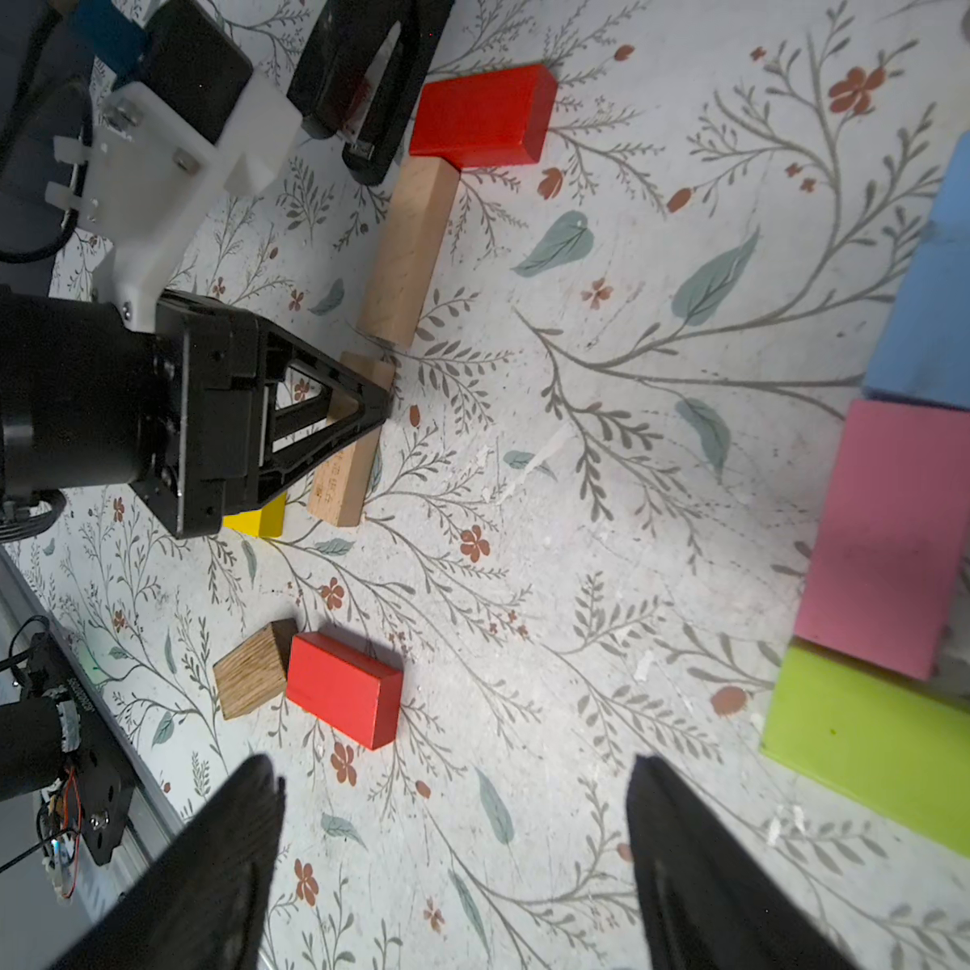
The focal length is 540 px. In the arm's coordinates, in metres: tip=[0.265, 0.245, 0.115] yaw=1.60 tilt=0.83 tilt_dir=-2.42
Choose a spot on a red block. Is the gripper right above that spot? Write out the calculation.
Red block: pixel (482, 115)
Going straight down, the gripper lands at: (645, 679)
Gap right in the picture ≈ -0.049 m
Gap up in the picture ≈ 0.202 m
Picture right, in the arm's axes = (cos(yaw), sin(yaw)) = (cos(1.60), sin(1.60)) = (-0.029, 1.000)
Picture up, in the arm's axes = (-sin(yaw), cos(yaw)) = (-1.000, -0.029)
Move = gap right × picture right + gap up × picture up = -0.049 × (-0.029, 1.000) + 0.202 × (-1.000, -0.029) = (-0.201, -0.055) m
Target = tip + move = (0.265, 0.245) + (-0.201, -0.055) = (0.064, 0.190) m
Length of the move = √((-0.201)² + (-0.055)²) = 0.208 m
Lined up (within 0.02 m)? 0.208 ≥ 0.02, so no
